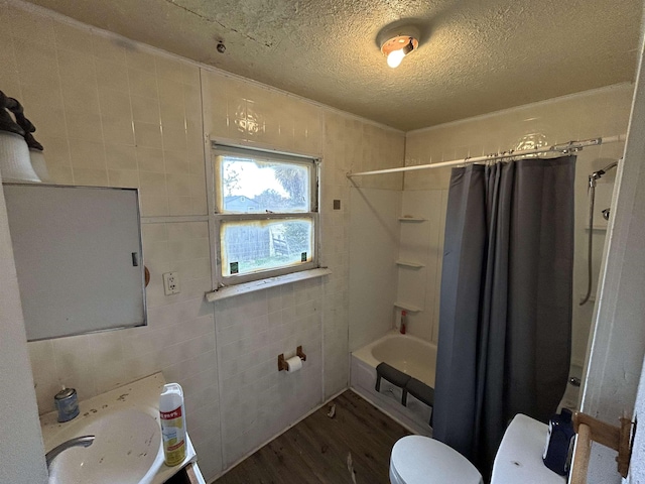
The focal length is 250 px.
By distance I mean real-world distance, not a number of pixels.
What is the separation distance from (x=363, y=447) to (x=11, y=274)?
2123 mm

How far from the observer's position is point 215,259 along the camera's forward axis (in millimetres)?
1482

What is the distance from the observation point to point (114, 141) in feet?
3.76

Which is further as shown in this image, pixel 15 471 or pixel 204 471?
pixel 204 471

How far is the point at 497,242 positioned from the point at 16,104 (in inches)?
75.3

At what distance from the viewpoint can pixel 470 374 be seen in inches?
58.1

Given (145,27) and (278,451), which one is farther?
(278,451)

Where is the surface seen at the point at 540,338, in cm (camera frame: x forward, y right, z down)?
(135, 115, 51)

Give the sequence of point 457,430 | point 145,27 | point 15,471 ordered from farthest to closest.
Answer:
point 457,430
point 145,27
point 15,471

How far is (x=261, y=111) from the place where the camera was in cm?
159

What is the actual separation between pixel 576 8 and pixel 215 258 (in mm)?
1930

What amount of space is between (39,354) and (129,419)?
1.48 ft

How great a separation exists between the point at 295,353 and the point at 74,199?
1605 mm

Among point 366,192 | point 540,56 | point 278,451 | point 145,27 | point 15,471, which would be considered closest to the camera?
point 15,471

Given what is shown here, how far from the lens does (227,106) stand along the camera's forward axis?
4.77 ft

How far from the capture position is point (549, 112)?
1.78 meters

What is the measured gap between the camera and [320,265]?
2.02 metres

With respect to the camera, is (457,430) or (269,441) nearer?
(457,430)

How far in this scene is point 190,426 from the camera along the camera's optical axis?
4.84ft

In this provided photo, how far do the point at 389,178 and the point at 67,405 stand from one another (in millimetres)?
2561

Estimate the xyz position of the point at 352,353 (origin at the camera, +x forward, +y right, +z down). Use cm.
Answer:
(235, 27, 103)

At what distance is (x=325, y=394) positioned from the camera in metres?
2.19

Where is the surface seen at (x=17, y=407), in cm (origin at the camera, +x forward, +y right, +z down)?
(41, -49, 27)
